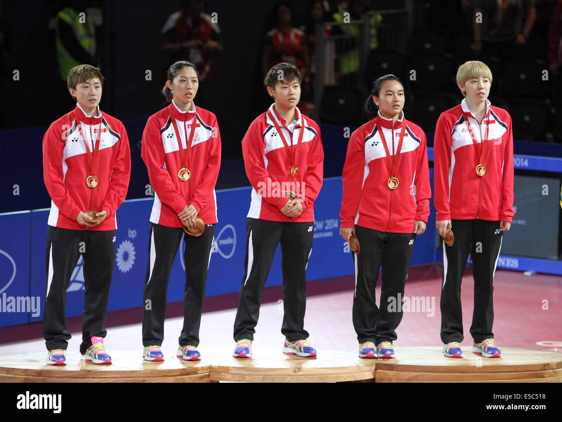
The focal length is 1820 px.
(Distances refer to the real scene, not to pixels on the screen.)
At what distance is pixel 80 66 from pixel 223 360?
2245mm

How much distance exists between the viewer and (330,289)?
19.8 meters

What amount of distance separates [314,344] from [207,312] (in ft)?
6.90

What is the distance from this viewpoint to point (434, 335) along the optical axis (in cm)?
1684

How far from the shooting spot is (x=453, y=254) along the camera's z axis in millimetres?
12969

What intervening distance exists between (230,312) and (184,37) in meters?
10.0

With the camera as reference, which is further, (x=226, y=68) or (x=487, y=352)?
(x=226, y=68)

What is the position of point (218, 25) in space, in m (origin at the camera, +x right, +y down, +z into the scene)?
(-1.00, -2.99, 29.38)

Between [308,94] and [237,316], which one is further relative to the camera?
[308,94]

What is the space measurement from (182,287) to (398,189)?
20.0ft

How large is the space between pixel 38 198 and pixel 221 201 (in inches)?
152

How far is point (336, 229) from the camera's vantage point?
67.1ft

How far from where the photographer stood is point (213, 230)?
12.7 meters

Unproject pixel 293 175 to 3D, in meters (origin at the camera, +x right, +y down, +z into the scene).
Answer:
(0.09, -0.24, 12.73)

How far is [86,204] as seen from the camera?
12.3 m

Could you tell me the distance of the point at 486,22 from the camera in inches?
1038

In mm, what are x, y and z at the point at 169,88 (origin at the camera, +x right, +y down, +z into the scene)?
(-786, -862, 12852)

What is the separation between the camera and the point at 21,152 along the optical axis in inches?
870

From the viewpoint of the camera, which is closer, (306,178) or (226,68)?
(306,178)

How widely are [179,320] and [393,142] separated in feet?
17.0

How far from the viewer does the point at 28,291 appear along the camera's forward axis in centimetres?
1650
